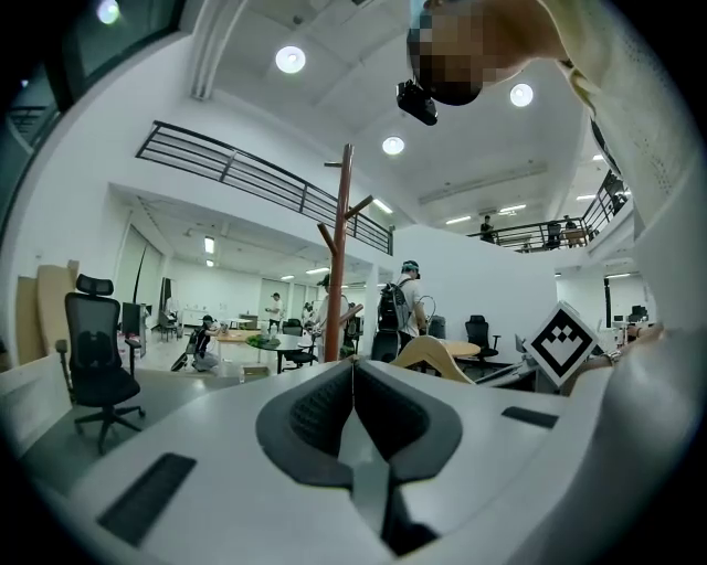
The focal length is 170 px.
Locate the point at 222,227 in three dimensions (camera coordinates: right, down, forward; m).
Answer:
(-2.617, -1.069, 2.776)

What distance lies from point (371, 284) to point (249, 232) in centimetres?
329.7

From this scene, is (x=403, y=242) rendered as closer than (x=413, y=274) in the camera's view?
No

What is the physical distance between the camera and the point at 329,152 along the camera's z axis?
3779 millimetres

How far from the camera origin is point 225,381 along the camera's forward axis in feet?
6.205

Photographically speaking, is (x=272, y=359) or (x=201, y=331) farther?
(x=272, y=359)

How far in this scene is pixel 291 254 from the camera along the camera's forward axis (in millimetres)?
4359

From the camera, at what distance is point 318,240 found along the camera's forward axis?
3.350m

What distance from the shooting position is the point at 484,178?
489.1cm

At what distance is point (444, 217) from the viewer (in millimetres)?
7798

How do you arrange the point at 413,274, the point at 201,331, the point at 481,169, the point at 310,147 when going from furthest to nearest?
the point at 481,169 > the point at 310,147 > the point at 201,331 > the point at 413,274

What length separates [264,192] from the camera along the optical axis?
106.97 inches

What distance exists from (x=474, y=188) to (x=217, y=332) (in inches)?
369.12

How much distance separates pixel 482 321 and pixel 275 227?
457.4 centimetres

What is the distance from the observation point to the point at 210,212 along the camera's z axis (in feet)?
6.661

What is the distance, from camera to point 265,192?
2733 mm

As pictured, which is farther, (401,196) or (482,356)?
(401,196)

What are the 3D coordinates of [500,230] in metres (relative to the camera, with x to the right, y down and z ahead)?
(5.002, -1.725, 4.433)

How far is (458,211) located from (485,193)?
1.611 metres

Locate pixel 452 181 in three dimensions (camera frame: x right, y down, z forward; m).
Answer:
(3.920, -3.937, 5.455)

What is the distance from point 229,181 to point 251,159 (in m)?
0.675

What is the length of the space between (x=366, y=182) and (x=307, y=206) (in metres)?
2.680

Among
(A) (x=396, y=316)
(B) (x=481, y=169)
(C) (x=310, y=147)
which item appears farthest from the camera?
(B) (x=481, y=169)
